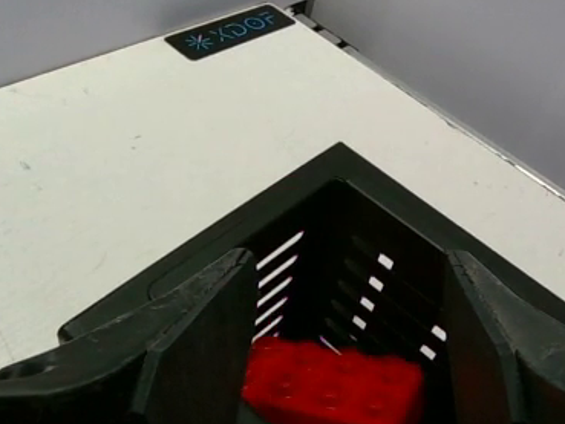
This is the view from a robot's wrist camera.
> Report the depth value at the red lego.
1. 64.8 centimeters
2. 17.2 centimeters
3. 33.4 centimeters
2
